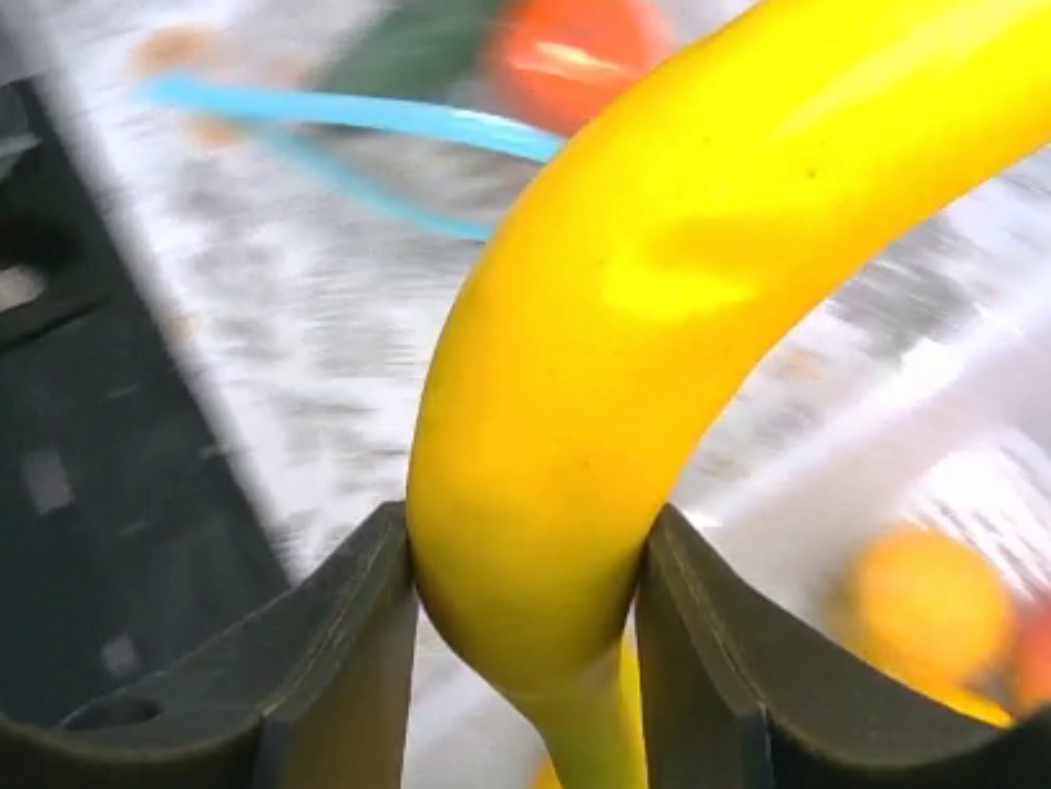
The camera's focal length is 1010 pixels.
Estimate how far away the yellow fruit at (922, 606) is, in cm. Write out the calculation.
True size ≈ 5.9 cm
Edge pixels: (849, 606), (1013, 606)
Size in pixels = 1013 − 849 = 164 px
Depth = focal length × true size / size in pixels = 1010 × 5.9 / 164 = 36.3 cm
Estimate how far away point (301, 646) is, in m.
0.090
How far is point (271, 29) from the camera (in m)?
0.480
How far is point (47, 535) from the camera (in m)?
0.417
